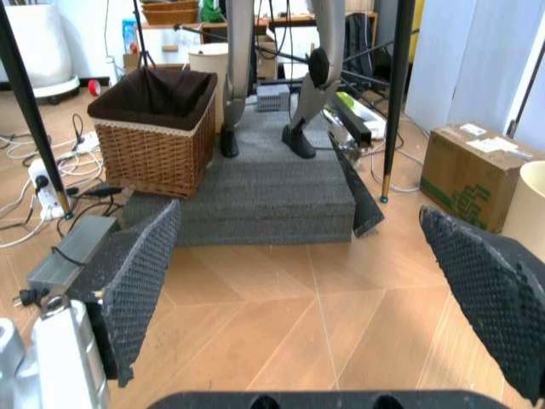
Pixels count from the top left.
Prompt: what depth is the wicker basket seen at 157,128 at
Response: Roughly 82.6 cm.

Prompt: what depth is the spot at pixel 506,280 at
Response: Roughly 8.2 cm.

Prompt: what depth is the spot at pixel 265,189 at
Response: Roughly 96.4 cm.

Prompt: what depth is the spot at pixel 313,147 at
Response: Roughly 113.4 cm.

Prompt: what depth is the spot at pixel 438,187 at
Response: Roughly 105.5 cm.

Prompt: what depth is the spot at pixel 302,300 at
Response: Roughly 77.0 cm.

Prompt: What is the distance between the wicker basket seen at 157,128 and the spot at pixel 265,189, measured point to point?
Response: Roughly 37.4 cm.

